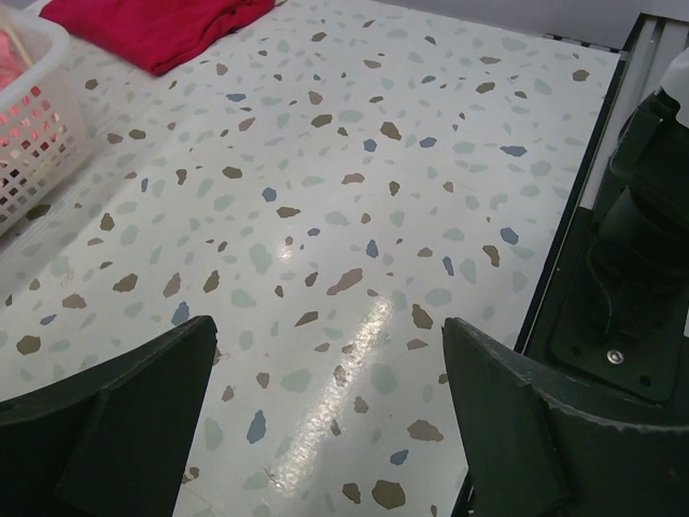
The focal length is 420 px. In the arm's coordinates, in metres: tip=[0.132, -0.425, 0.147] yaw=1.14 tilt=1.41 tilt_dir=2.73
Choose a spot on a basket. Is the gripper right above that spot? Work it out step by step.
Basket: at (44, 140)
Where the gripper would land: (360, 417)
Gap right in the image ≈ -0.248 m
Gap up in the image ≈ 0.207 m
Image right, in the arm's axes = (cos(yaw), sin(yaw)) = (cos(1.14), sin(1.14)) = (0.418, 0.909)
Image up, in the arm's axes = (-sin(yaw), cos(yaw)) = (-0.909, 0.418)
Move = gap right · image right + gap up · image up = -0.248 · (0.418, 0.909) + 0.207 · (-0.909, 0.418) = (-0.292, -0.139) m
Target = tip + move = (0.132, -0.425) + (-0.292, -0.139) = (-0.160, -0.564) m
Distance to move = √((-0.292)² + (-0.139)²) = 0.323 m
Lined up (within 0.02 m)? 0.323 ≥ 0.02, so no
